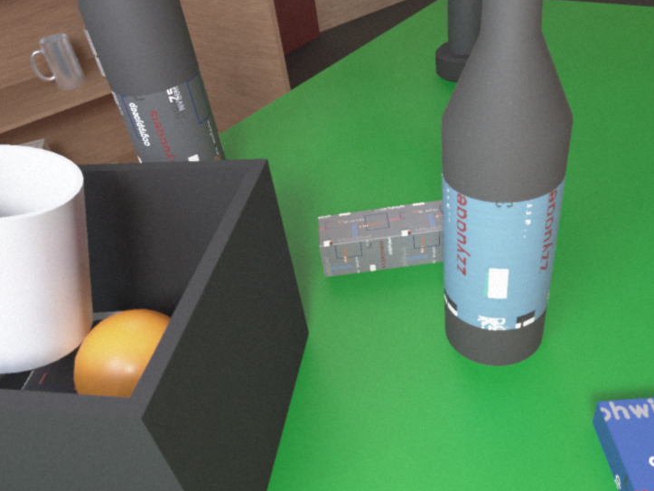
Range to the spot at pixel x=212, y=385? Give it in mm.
296 mm.
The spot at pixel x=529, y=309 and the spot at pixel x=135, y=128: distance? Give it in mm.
401 mm.
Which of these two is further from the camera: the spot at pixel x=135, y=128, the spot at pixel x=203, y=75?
The spot at pixel x=203, y=75.
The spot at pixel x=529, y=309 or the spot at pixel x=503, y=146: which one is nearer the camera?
The spot at pixel x=503, y=146.
